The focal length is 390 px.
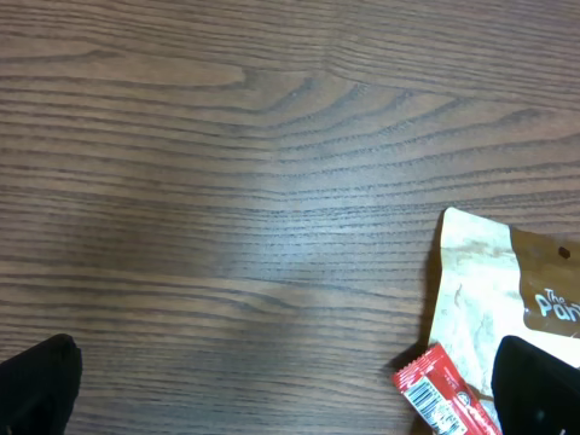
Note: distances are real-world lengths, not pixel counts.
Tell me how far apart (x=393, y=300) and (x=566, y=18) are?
0.217m

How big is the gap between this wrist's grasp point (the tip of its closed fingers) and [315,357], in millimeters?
137

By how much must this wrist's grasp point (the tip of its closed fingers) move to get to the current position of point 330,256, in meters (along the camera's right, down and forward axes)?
(0.026, -0.011, 0.133)

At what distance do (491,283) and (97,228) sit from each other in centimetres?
21.8

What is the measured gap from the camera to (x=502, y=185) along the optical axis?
24.5 centimetres

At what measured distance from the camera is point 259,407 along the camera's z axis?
0.714 ft

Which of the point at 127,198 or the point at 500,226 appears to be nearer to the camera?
the point at 127,198

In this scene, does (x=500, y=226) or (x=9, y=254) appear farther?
(x=500, y=226)

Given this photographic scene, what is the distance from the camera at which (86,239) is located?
0.212 metres

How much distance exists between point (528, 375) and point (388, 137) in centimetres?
17.9

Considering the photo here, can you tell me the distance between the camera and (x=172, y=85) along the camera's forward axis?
0.731 feet

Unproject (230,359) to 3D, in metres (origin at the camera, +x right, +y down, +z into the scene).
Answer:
(-0.033, 0.079, 0.217)

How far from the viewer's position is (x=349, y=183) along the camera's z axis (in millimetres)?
232

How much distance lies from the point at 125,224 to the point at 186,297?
53mm

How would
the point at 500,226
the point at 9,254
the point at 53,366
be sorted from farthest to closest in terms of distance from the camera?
the point at 500,226, the point at 9,254, the point at 53,366

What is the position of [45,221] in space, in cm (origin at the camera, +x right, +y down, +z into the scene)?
(-13.3, 0.2, 20.9)

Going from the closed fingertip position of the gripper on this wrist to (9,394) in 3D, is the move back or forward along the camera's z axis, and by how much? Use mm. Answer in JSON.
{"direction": "back", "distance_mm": 26}

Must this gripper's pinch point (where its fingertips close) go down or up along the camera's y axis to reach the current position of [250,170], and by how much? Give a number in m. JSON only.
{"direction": "up", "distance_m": 0.061}

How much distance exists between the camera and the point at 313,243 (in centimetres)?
22.7

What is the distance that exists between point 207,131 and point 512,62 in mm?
198

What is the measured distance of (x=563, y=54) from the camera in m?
0.256

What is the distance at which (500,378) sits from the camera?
0.086 meters

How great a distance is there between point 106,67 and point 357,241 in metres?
0.174

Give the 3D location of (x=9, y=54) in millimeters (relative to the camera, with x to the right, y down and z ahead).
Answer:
(-156, -90, 212)

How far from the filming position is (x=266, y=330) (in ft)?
0.724

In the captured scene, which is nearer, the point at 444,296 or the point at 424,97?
the point at 444,296

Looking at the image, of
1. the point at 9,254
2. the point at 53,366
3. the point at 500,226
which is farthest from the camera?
the point at 500,226
